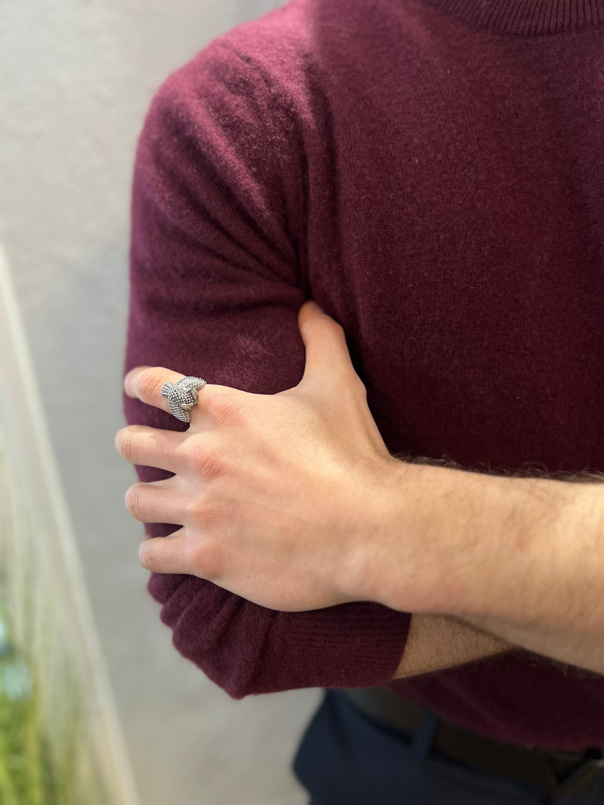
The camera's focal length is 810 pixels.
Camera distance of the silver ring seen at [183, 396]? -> 43.5 cm
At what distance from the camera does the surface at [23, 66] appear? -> 57.6 cm
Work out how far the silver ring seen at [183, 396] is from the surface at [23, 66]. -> 30.6 cm
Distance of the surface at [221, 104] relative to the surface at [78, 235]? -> 22.8 cm
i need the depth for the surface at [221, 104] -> 45.0 cm
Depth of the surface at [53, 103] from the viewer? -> 59.3 cm
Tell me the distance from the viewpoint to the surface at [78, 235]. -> 63.3 cm
